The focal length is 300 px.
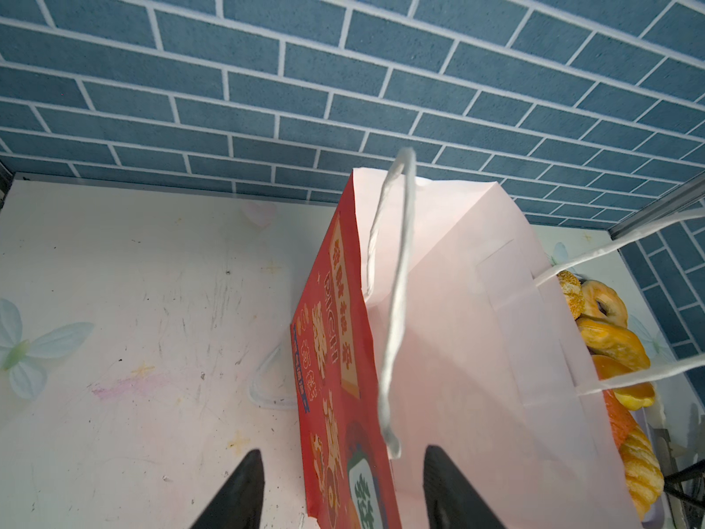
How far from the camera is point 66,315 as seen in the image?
1.112ft

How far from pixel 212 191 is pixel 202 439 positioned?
342mm

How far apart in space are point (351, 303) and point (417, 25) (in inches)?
12.37

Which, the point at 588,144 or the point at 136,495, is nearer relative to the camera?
the point at 136,495

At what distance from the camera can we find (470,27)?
0.343m

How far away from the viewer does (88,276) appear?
36.6cm

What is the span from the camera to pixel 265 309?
0.408 meters

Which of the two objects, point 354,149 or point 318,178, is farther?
point 318,178

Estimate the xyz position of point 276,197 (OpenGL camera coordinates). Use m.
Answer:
(-0.131, 0.104, -0.514)

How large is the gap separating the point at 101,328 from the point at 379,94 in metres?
0.431

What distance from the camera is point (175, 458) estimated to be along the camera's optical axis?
0.303 meters

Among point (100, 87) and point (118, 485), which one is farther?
point (100, 87)

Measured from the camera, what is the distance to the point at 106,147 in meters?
0.399

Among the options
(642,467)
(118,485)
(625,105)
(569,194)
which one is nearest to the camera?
(118,485)

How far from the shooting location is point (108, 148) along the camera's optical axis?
1.315ft

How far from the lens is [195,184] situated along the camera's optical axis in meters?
0.470

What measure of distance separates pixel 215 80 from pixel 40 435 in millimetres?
399

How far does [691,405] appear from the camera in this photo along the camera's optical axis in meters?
0.563

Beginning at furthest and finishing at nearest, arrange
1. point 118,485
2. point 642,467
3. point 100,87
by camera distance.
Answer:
1. point 642,467
2. point 100,87
3. point 118,485

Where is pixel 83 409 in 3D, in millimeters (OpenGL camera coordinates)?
(-293, -147, -301)

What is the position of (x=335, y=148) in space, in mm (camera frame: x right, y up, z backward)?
(-27, 156, -448)

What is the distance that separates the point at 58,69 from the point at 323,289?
36.8cm

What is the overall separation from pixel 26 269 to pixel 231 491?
468 mm
